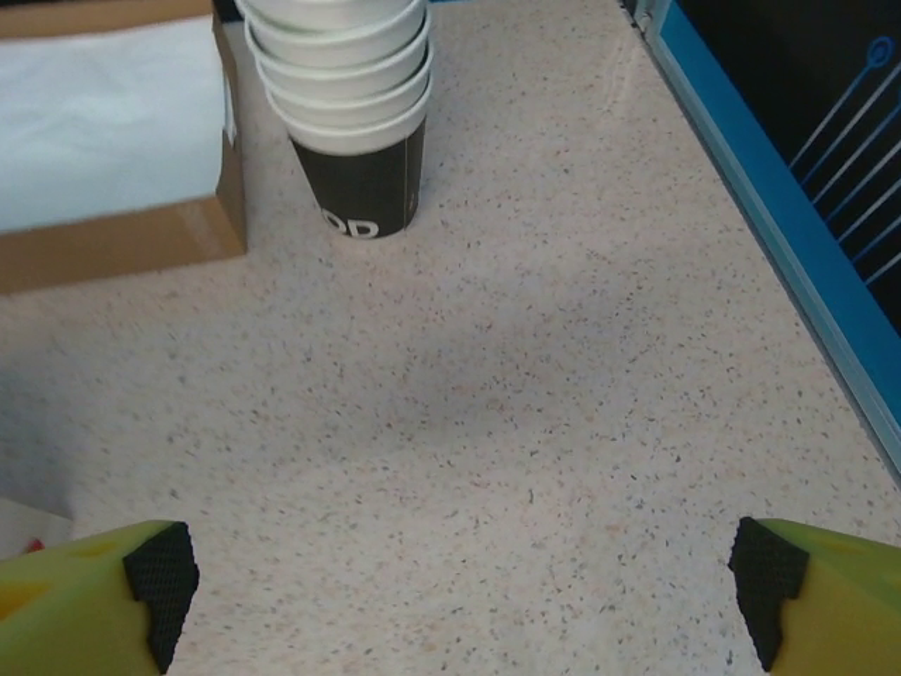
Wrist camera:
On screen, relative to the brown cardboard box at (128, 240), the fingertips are lower.
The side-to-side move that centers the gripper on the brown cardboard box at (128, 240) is 19.8 cm to the left.
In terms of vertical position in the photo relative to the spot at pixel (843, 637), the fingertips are further up.
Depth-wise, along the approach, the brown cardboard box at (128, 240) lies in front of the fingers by 25.4 cm.
